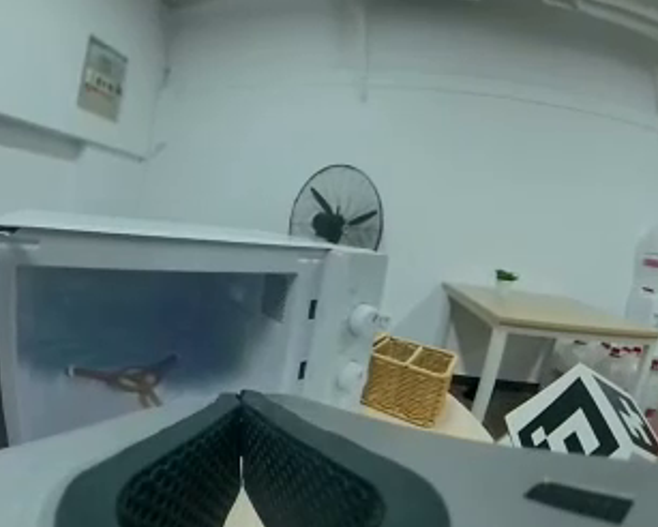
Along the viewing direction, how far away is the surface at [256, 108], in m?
2.335 meters.
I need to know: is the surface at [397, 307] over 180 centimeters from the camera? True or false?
True.
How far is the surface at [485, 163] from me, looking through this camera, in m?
2.308 meters.
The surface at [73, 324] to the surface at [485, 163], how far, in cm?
257.4 centimeters.
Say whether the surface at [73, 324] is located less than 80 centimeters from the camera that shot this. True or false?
True.
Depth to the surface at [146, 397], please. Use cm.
34.3 centimeters.
